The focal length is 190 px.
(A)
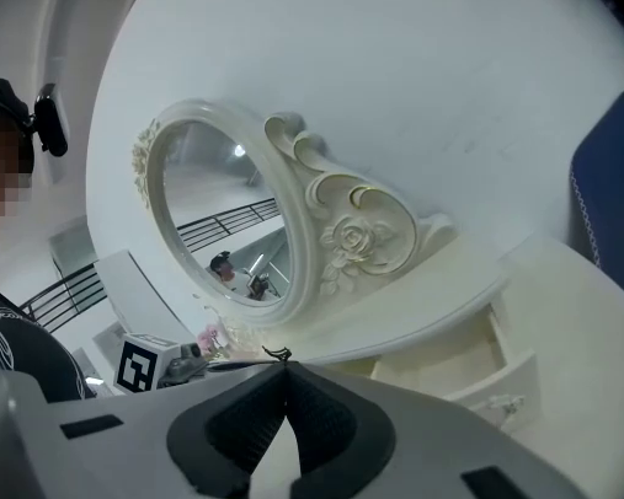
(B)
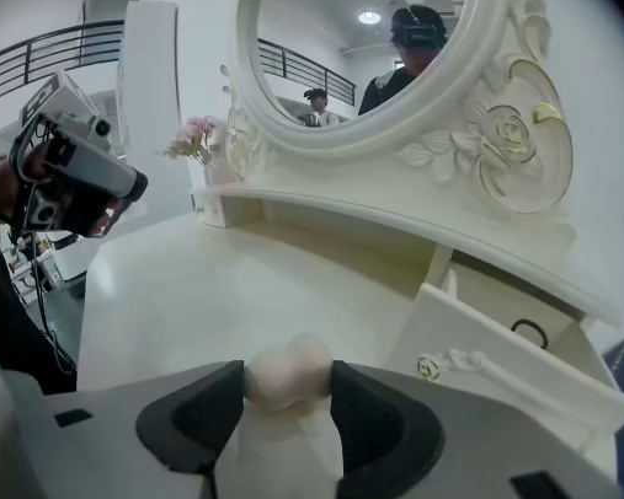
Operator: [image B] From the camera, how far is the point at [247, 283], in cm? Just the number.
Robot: 21.1
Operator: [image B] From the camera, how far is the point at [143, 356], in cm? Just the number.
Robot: 10.3
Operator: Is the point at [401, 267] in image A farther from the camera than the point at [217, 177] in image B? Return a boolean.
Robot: false
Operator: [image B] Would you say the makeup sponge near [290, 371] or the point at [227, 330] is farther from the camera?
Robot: point at [227, 330]
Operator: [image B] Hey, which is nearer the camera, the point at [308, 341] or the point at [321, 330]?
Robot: point at [308, 341]
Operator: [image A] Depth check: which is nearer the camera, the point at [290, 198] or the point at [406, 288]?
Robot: point at [406, 288]
